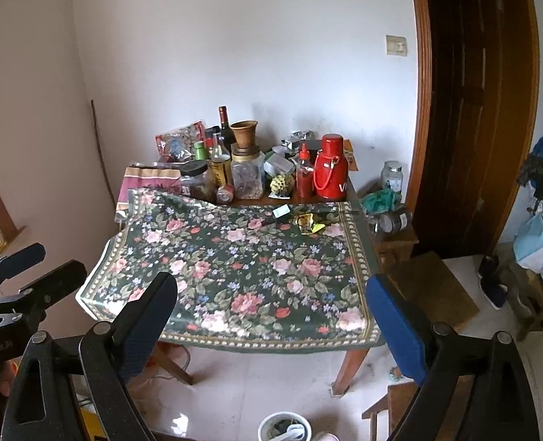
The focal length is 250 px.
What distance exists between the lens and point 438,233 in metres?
1.610

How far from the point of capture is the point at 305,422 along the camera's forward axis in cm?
63.9

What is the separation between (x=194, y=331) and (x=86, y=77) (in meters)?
1.207

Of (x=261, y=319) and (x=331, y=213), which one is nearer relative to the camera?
(x=261, y=319)

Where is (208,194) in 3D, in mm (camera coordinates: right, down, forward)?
(-197, -79, 762)

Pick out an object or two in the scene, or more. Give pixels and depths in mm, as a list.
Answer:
- red thermos (331, 173): 664 mm

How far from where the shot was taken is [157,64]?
0.797m

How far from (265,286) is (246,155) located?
0.397 metres

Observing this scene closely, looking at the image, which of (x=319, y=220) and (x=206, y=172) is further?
(x=206, y=172)

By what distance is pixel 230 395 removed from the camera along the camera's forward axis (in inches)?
34.49

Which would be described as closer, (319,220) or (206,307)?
(206,307)

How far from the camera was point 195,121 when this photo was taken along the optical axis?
945mm

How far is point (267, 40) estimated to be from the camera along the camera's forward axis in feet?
2.437

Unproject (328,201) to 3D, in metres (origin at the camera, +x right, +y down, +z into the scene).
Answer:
(0.167, -0.056, 0.723)

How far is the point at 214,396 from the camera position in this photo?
872mm

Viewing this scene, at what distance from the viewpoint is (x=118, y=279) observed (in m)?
0.542

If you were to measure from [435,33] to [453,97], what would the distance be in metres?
0.522

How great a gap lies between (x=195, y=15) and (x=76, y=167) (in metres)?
0.832
